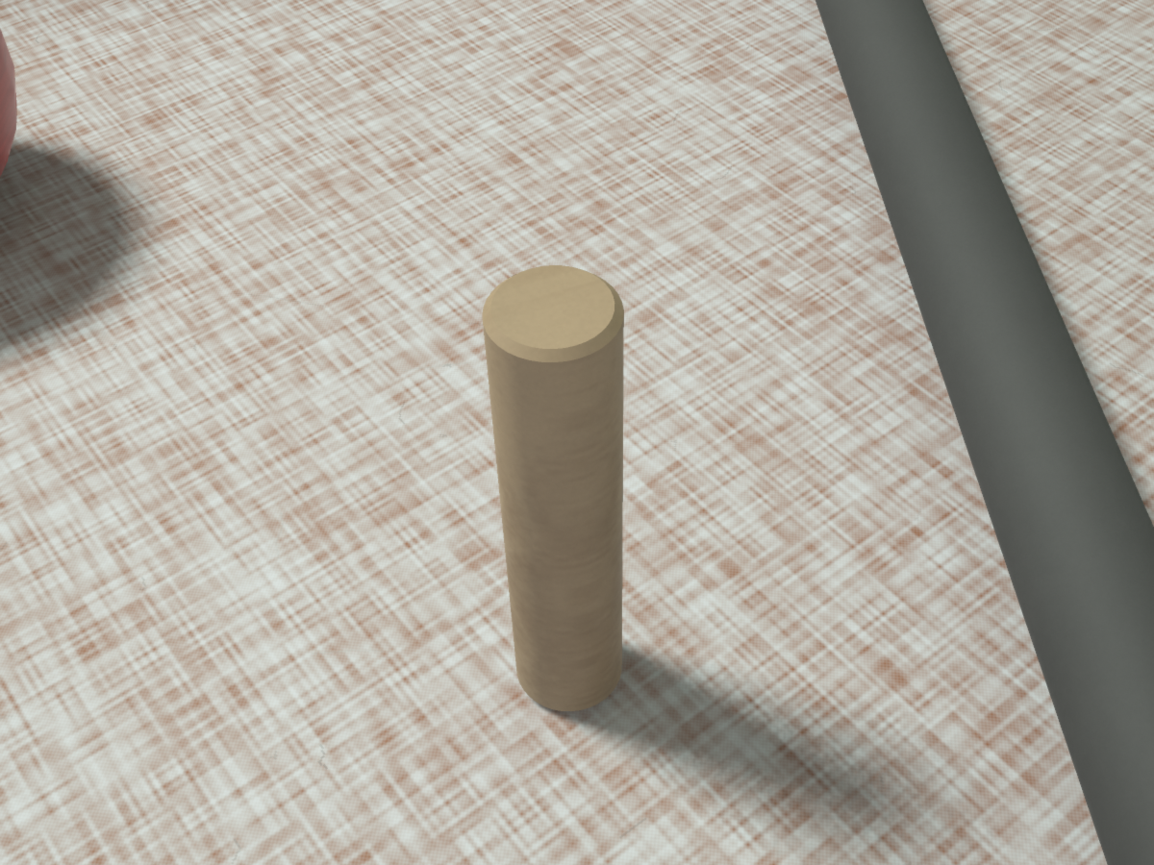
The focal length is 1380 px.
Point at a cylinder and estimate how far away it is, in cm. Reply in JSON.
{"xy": [560, 477], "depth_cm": 18.7}
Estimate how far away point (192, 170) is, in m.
0.338
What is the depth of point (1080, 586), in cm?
22.0
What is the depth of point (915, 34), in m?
0.326
